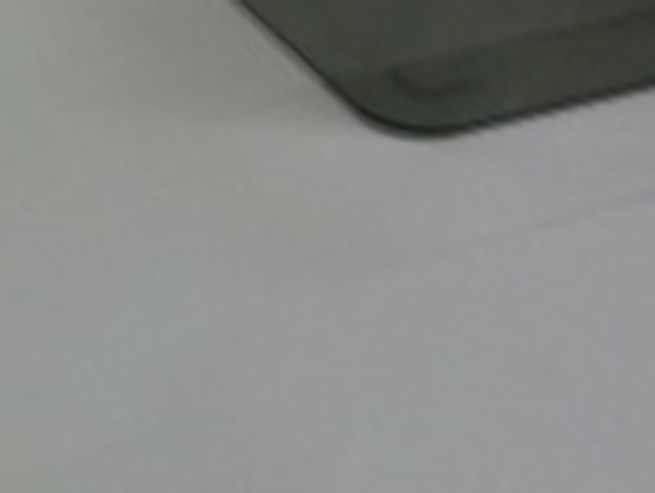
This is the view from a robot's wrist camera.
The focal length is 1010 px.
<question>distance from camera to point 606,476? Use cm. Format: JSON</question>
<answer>{"value_cm": 20.0}</answer>
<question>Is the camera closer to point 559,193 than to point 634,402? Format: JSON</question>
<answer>{"value": false}</answer>
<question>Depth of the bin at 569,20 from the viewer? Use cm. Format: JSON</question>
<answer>{"value_cm": 28.5}</answer>
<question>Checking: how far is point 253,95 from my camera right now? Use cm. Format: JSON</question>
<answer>{"value_cm": 30.0}</answer>
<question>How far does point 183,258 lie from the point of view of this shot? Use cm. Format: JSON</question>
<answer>{"value_cm": 23.8}</answer>
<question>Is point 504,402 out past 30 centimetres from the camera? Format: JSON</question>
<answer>{"value": false}</answer>
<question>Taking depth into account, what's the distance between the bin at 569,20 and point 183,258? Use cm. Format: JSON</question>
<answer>{"value_cm": 12.1}</answer>
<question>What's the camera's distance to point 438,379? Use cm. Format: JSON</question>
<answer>{"value_cm": 21.5}</answer>
